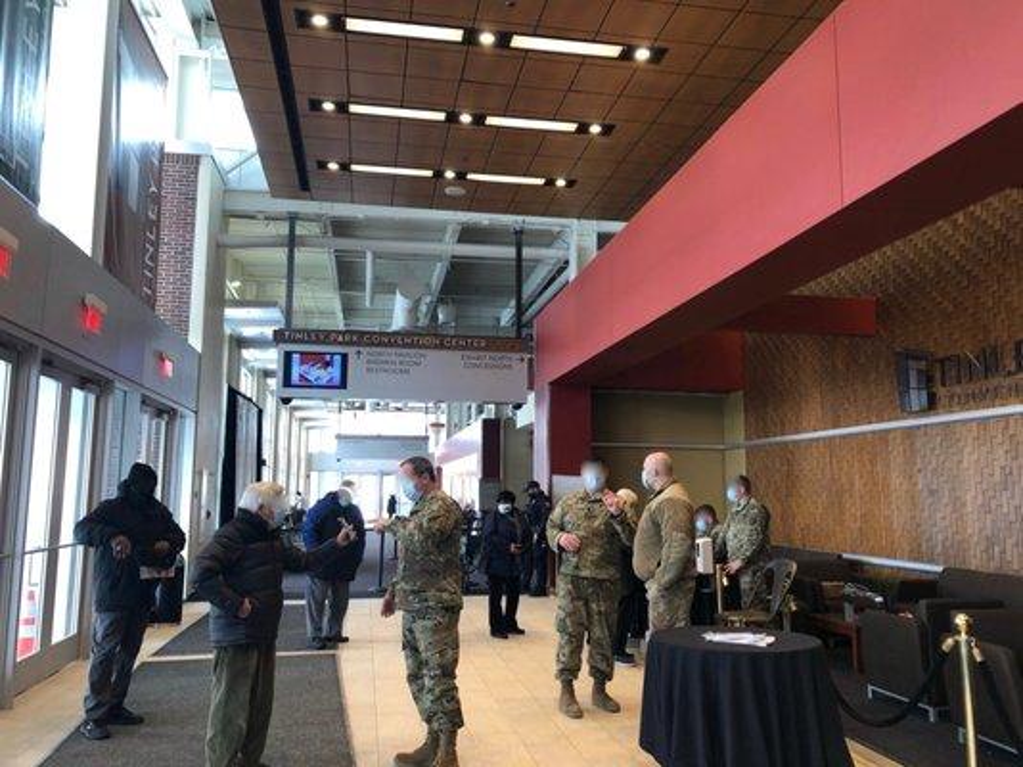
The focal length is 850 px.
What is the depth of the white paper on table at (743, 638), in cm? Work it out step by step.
Edges: (702, 635), (774, 641)
Physical span ≈ 31.2 cm
Span in pixels = √((774 - 702)² + (641 - 635)²) = 72 px
Distance = focal length × physical span / span in pixels = 850 × 31.2 / 72 = 368.3 cm
